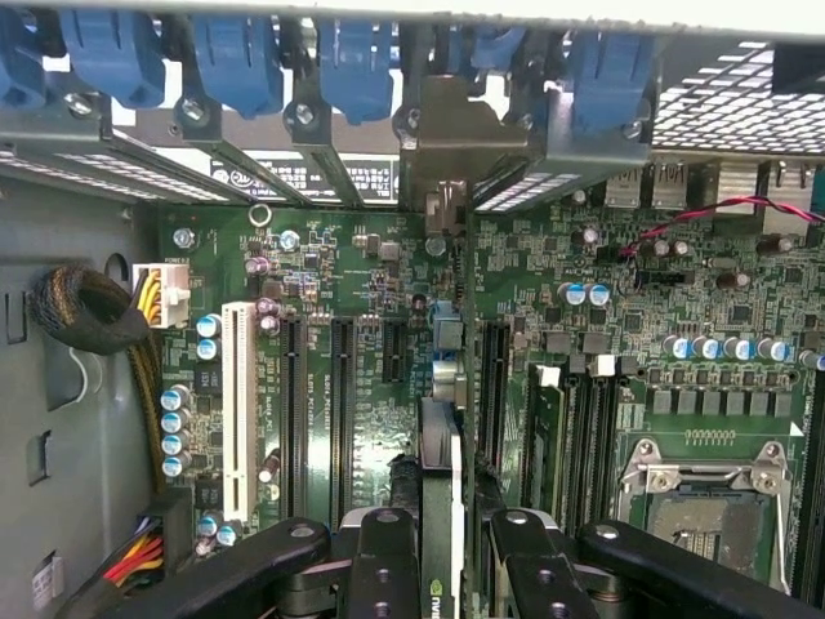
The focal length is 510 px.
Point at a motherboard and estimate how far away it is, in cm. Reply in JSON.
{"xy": [642, 377], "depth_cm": 21.1}
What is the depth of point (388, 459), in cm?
21.2
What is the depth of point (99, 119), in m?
0.092
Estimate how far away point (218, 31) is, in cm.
7.6
